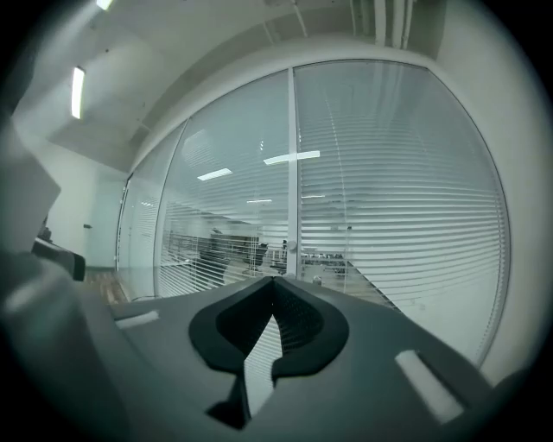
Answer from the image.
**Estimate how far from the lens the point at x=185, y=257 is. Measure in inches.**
~23.8 inches

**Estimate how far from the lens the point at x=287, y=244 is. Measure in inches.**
~16.7 inches

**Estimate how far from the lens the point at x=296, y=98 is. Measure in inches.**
~19.2 inches

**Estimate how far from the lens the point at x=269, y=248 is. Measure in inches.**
~17.6 inches

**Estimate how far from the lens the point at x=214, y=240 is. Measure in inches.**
~21.4 inches

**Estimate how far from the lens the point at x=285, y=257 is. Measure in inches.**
~16.5 inches

